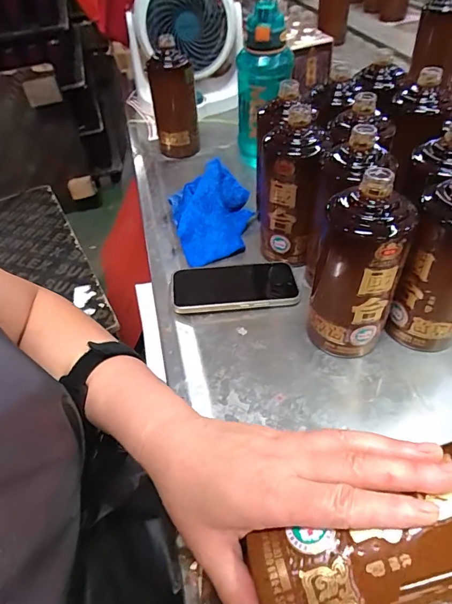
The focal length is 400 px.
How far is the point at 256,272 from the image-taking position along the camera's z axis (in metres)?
0.59

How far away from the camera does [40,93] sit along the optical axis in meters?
1.50

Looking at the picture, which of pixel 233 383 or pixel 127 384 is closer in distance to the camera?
pixel 127 384

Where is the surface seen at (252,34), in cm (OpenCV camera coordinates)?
(4.1, -41.7, 62.5)

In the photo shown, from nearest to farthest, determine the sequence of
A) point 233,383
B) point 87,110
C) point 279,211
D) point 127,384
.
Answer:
point 127,384 → point 233,383 → point 279,211 → point 87,110

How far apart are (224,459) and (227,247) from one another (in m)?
0.38

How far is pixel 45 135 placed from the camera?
5.565 feet

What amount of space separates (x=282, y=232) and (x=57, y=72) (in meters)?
1.54

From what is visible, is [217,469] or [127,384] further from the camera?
[127,384]

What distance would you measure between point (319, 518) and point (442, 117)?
489 mm

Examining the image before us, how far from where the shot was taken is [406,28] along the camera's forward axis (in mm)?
1190

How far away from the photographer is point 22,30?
1472 mm

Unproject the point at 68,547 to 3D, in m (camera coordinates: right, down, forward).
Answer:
(-0.091, 0.141, 0.230)

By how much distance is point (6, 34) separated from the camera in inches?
58.10

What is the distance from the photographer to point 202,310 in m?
0.49

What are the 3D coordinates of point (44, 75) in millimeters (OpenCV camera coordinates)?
(-695, -865, 1537)

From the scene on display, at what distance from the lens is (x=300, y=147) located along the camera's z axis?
44.3 centimetres

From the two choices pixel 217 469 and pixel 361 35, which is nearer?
pixel 217 469

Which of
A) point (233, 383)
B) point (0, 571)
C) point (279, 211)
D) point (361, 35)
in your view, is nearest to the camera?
point (0, 571)

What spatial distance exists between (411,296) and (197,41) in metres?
0.69

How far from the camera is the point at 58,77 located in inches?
62.75

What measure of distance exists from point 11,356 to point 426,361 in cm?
39.7

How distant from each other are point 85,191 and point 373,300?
1692 mm
